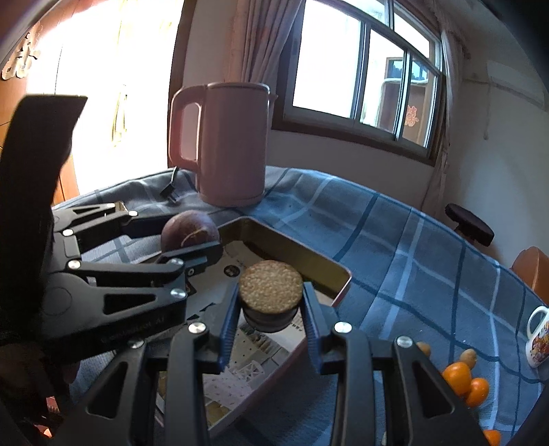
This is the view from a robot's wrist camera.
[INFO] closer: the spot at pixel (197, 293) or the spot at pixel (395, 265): spot at pixel (197, 293)
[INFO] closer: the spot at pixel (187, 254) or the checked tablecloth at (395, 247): spot at pixel (187, 254)
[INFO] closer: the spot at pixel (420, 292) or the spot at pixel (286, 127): spot at pixel (420, 292)
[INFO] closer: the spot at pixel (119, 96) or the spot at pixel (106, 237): spot at pixel (106, 237)
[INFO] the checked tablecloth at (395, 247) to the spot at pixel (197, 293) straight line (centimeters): 30
